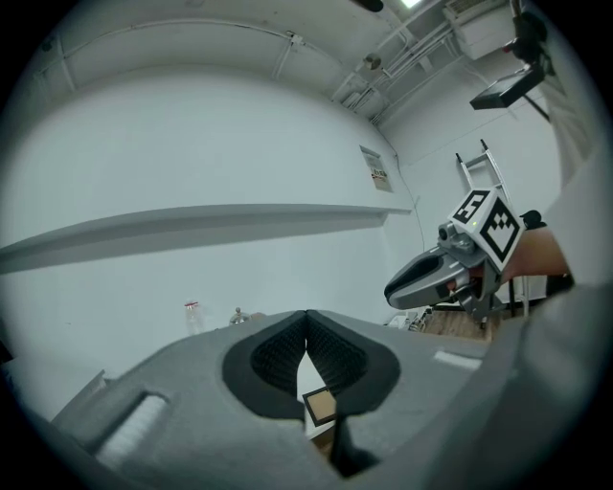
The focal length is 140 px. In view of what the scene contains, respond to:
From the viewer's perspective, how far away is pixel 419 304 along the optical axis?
147mm

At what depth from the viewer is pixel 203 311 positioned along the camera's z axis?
61.2 cm

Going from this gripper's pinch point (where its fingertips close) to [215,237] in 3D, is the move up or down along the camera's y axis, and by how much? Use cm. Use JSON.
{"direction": "up", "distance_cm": 8.7}

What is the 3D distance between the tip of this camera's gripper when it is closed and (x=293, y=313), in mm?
21

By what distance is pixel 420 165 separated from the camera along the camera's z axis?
59.16 inches

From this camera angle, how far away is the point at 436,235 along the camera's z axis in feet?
4.749

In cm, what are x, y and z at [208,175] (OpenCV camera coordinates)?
(-49.2, -34.0, 59.7)

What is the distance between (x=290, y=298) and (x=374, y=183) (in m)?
1.342

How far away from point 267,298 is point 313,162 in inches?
36.97

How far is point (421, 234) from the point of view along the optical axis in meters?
1.610

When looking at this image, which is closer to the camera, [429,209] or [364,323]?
[364,323]

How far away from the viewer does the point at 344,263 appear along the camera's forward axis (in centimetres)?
107.3

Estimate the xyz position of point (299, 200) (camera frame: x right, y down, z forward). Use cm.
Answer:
(-4.7, -25.0, 80.8)

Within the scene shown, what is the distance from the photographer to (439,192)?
1.361m

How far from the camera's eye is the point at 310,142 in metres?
0.982

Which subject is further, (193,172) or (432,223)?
(432,223)

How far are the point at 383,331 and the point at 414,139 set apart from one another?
2.517 meters

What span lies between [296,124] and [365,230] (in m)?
1.068

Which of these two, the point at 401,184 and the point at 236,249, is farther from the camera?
the point at 401,184

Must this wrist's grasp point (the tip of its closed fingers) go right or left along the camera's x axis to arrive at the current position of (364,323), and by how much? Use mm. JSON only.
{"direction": "right", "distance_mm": 29}

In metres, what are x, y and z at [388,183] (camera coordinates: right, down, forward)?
(0.947, -0.714, 1.496)

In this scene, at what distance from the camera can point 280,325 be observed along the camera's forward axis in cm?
8.2

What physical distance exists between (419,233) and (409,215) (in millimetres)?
278

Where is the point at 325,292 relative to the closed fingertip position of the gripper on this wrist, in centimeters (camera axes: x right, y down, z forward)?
(11.3, 27.8, 84.5)

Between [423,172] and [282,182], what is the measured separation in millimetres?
1898

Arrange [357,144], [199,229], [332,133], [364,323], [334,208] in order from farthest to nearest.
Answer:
[357,144] > [332,133] > [334,208] > [199,229] > [364,323]

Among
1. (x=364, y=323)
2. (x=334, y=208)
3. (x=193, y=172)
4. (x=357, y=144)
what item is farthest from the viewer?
(x=357, y=144)
